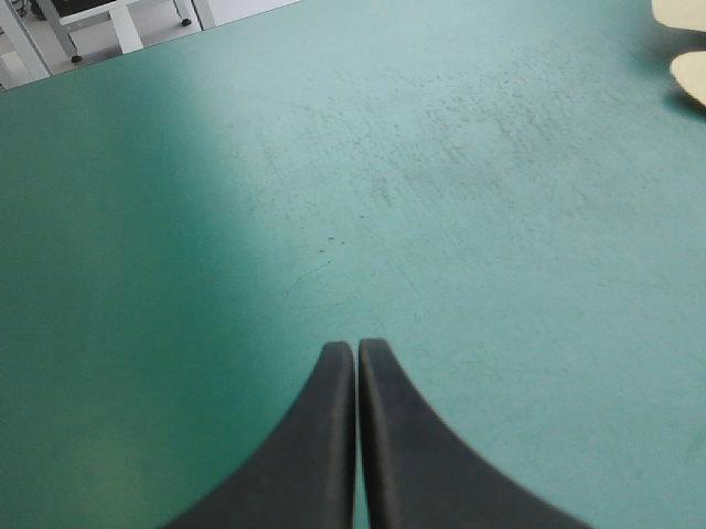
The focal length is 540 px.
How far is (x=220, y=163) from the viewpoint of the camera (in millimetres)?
476

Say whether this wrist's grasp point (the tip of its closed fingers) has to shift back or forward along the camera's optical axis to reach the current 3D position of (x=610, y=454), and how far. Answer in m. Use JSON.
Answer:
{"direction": "forward", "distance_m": 0.139}

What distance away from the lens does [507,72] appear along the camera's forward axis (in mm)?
512

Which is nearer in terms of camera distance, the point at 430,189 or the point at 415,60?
the point at 430,189

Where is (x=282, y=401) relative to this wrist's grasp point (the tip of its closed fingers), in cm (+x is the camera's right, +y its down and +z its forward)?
(-3.8, 6.0, 18.3)

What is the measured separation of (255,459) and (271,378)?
0.810 ft

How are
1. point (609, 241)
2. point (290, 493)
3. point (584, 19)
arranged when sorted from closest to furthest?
point (290, 493)
point (609, 241)
point (584, 19)

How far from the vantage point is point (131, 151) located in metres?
0.511

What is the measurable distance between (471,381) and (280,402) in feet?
0.344

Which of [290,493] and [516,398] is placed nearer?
[290,493]

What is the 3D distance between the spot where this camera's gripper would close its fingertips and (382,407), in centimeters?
3.3

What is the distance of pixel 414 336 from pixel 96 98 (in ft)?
1.537

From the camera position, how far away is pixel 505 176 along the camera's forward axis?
40.8cm

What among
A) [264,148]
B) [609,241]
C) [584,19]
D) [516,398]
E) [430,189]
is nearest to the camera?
[516,398]

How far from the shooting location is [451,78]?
0.519 meters

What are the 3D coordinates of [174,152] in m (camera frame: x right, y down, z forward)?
(-0.159, -0.078, 0.500)

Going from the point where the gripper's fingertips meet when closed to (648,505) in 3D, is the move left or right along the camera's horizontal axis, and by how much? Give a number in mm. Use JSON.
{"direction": "right", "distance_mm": 130}

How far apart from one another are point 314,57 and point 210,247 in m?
0.284

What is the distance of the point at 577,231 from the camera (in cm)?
36.0

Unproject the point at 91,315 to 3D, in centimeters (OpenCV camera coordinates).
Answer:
(-17.4, 5.3, 37.2)

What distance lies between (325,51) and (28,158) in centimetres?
31.8

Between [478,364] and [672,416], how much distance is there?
9.4 cm

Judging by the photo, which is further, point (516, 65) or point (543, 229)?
point (516, 65)

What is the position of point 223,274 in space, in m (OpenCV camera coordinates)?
(-0.087, 0.026, 0.380)

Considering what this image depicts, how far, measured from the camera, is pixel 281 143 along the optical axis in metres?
0.484

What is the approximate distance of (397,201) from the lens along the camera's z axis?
16.00 inches

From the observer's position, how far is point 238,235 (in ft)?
1.333
